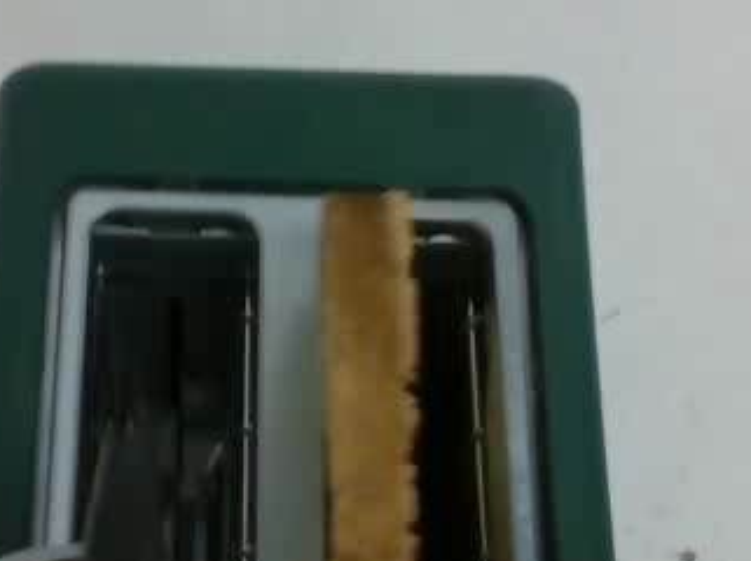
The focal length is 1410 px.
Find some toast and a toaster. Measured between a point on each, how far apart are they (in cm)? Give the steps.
Toast: pixel (368, 370), depth ≈ 24.8 cm
Toaster: pixel (286, 122), depth ≈ 30.9 cm
Offset across the image ≈ 5.2 cm
Depth offset = 30.9 - 24.8 = 6.1 cm
Total distance = sqrt(offset across the image^2 + depth offset^2) = sqrt(5.2^2 + 6.1^2) = 8.0 cm
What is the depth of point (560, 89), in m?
0.316
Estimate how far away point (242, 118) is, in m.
0.309
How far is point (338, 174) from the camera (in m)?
0.304
